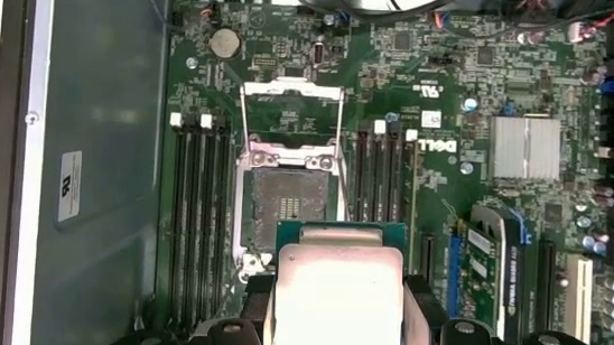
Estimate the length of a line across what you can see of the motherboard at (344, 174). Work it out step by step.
Physical size ≈ 30.4 cm
Endpoints: (163, 164), (606, 189)
Apparent size = √((606 − 163)² + (189 − 164)²) = 444 px
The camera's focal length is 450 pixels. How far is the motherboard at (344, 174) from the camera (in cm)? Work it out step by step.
Depth = focal length × physical size ÷ apparent size = 450 × 30.4 ÷ 444 = 30.8 cm
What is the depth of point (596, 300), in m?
0.298
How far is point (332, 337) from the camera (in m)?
0.146
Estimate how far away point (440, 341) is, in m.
0.106
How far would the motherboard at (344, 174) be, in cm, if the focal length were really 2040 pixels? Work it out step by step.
Depth = focal length × physical size ÷ apparent size = 2040 × 30.4 ÷ 444 = 139.7 cm
